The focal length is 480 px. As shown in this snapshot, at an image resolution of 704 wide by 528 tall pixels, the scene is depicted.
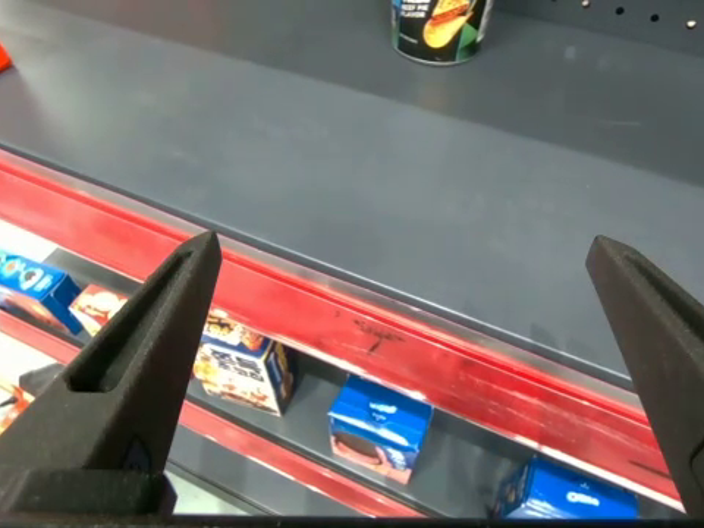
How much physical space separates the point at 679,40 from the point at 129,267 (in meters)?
0.405

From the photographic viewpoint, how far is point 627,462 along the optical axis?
0.192 m

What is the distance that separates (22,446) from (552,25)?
387 mm

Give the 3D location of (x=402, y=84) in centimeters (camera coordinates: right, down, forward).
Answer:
(3.3, -11.4, 30.4)

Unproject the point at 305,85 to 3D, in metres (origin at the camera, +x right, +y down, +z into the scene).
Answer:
(-0.029, -0.113, 0.306)

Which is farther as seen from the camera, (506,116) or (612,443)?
(506,116)

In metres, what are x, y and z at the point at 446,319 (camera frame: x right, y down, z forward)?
(0.041, 0.024, 0.206)

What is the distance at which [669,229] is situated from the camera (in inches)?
9.05

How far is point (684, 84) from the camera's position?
298 mm

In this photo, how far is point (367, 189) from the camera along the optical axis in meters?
0.252

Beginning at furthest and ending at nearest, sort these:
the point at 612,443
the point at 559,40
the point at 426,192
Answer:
the point at 559,40, the point at 426,192, the point at 612,443

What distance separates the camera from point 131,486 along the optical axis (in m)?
0.063

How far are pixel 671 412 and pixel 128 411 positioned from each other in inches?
3.69

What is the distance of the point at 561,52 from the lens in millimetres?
321

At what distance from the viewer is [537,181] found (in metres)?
0.252

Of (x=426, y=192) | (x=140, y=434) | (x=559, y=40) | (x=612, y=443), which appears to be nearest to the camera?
(x=140, y=434)

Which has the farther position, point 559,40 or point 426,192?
point 559,40

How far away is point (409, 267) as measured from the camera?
0.221m

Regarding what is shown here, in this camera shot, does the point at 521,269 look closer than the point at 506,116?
Yes

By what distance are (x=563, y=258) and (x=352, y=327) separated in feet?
0.343

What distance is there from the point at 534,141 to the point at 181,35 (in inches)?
10.06

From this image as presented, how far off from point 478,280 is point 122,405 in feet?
0.561

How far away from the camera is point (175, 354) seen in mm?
93
